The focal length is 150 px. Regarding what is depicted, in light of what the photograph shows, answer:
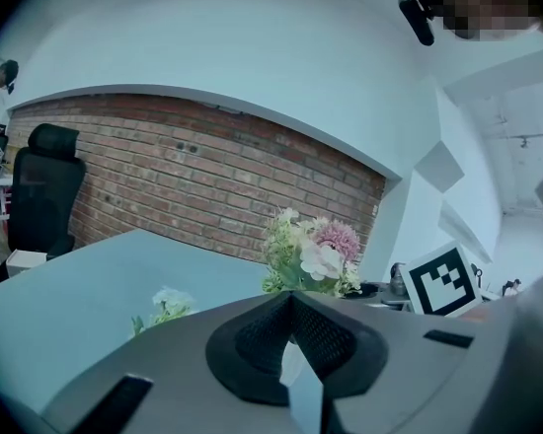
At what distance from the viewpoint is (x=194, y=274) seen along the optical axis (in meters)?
0.474

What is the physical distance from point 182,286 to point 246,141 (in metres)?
0.640

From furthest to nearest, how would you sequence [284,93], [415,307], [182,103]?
[182,103] > [284,93] > [415,307]

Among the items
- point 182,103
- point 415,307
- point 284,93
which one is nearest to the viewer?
point 415,307

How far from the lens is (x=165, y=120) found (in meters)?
0.604

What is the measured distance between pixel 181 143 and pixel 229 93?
1.066ft

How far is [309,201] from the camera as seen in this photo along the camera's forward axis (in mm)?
733

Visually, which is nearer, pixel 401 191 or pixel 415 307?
pixel 415 307

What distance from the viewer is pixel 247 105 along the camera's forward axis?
540mm

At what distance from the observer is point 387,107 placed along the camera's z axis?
579 millimetres

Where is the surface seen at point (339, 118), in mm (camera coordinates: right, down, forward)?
(297, -451, 564)

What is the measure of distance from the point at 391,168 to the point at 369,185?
0.549 ft

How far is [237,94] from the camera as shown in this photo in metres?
0.508

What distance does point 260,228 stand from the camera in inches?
28.33

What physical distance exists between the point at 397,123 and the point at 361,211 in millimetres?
573

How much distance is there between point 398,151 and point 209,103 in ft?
3.304

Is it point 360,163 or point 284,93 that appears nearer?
point 284,93

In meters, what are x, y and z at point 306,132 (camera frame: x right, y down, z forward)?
(0.155, -0.392, 0.622)

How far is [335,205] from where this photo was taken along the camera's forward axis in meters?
0.752

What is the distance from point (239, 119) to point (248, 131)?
3.03 inches

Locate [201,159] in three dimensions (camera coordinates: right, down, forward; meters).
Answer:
(-0.329, -0.268, 0.652)

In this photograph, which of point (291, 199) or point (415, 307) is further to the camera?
point (291, 199)

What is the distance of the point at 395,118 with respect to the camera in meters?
0.591
